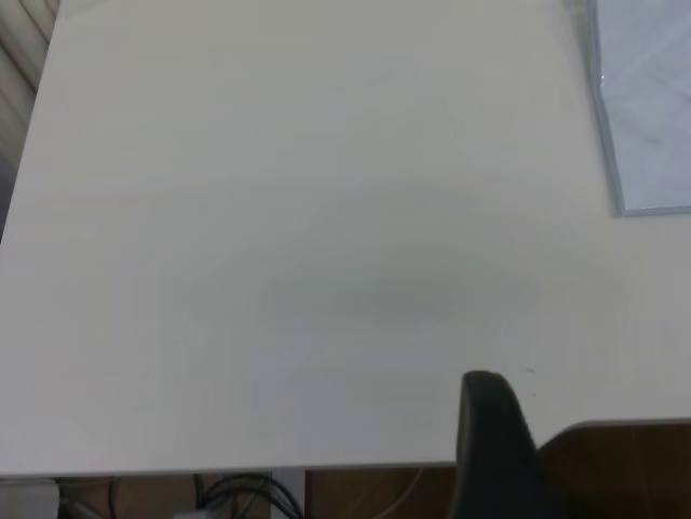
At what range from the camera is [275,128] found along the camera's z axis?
582 millimetres

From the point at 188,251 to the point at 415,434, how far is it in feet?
0.756

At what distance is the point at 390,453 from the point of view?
0.452m

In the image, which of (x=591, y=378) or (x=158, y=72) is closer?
(x=591, y=378)

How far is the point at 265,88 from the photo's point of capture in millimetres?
602

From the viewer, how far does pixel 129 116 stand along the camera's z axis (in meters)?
0.600

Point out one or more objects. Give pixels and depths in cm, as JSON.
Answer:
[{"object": "bag", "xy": [648, 107], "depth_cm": 55.5}]

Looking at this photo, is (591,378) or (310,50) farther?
(310,50)

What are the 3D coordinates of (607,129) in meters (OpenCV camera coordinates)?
(0.209, -0.114, 0.549)

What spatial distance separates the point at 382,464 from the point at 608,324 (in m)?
0.191

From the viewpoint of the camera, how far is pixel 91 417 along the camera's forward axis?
480 millimetres

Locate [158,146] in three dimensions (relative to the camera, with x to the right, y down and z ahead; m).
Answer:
(-0.170, -0.106, 0.582)

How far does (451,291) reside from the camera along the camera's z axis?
19.77 inches

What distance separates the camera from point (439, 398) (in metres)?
0.467

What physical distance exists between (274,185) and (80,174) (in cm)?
17.1

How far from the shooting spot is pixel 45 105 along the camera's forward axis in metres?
0.613

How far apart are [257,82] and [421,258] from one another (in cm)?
23.3
